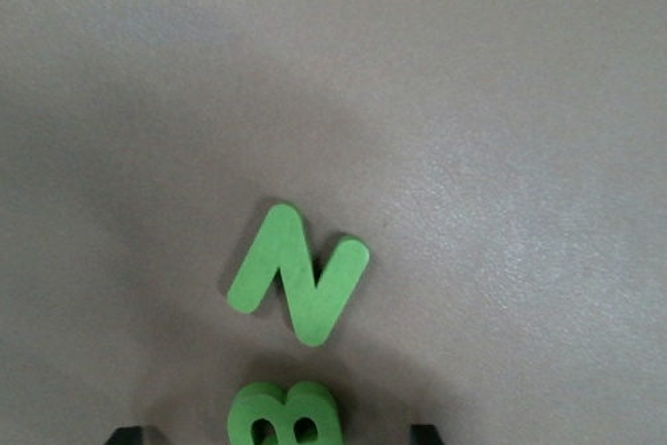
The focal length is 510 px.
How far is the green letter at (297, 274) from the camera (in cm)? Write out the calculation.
Actual size ≈ 2.9 cm
Endpoints: (249, 250), (347, 299)
Apparent size = √((347 - 249)² + (299 - 250)²) = 110 px
Depth = focal length × actual size / apparent size = 510 × 2.9 / 110 = 13.4 cm
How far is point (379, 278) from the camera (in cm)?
14.5
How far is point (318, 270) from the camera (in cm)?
14.5
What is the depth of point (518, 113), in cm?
13.8
